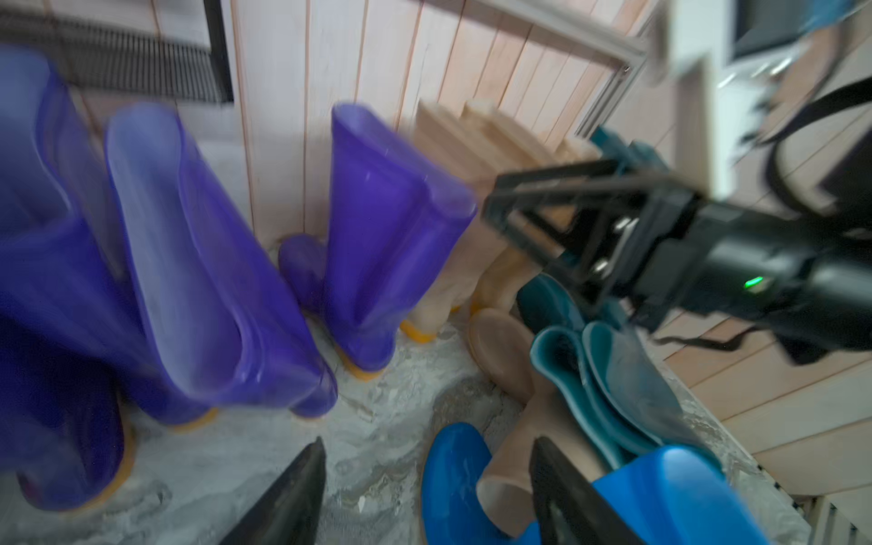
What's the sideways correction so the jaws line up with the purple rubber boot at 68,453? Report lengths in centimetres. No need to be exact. Estimate: 23 centimetres to the left.
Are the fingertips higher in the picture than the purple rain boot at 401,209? No.
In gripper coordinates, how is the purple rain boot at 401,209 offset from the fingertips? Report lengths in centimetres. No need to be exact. 2 centimetres to the left, 3 centimetres up and 16 centimetres forward in the gripper frame.
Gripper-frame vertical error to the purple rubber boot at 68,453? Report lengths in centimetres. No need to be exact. Moving 10 centimetres down aligns it.
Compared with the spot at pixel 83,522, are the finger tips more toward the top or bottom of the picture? The finger tips are closer to the top edge than the spot at pixel 83,522.
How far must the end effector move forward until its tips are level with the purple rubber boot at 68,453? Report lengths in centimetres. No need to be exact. Approximately 7 centimetres.
